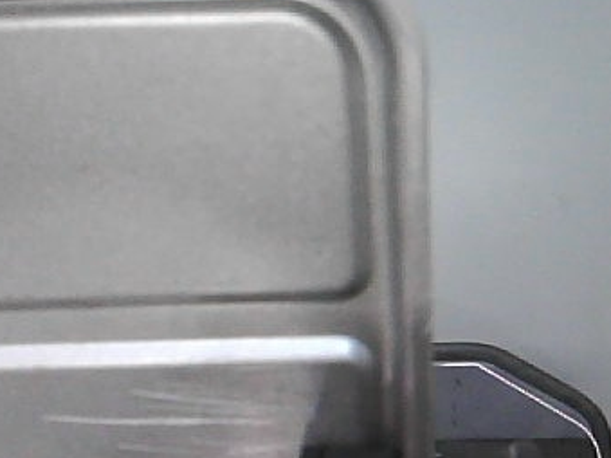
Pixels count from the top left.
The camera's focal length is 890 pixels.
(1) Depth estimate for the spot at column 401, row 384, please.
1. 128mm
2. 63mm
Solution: 1
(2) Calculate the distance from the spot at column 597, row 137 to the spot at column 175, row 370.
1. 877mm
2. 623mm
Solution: 1
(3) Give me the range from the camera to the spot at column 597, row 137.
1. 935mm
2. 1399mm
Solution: 1
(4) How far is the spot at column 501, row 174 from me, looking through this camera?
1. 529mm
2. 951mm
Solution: 2
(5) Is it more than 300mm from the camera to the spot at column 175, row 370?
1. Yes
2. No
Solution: 2
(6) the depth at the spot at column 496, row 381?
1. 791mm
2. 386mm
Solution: 1
